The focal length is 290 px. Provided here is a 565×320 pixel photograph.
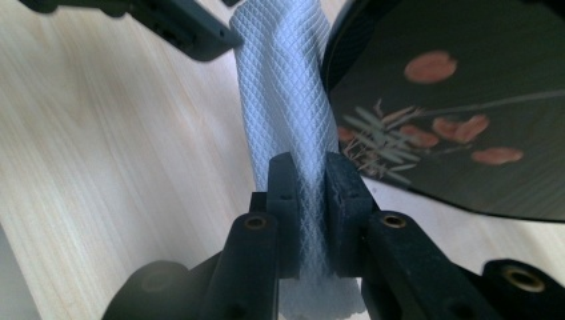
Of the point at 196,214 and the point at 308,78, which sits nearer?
the point at 308,78

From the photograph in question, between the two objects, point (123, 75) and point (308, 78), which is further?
point (123, 75)

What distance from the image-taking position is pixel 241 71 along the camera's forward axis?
0.379 feet

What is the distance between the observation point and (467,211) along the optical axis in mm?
215

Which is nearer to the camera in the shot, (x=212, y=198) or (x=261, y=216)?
(x=261, y=216)

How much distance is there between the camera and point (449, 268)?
5.2cm

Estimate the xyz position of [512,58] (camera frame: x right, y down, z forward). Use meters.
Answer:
(0.067, -0.030, 0.084)

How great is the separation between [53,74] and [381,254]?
24.9cm

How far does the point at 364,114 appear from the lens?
5.31 inches

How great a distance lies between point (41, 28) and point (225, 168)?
0.557 ft

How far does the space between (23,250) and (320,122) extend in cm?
21.6

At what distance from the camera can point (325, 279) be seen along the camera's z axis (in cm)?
9.0

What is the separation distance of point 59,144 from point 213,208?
0.116 metres

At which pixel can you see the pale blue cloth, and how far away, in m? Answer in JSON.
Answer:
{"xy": [283, 80], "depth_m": 0.096}

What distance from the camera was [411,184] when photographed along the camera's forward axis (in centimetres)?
19.9

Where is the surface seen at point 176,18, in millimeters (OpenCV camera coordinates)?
(-41, -55, 111)

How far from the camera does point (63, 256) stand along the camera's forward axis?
0.617 feet

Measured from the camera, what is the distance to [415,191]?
0.209 metres
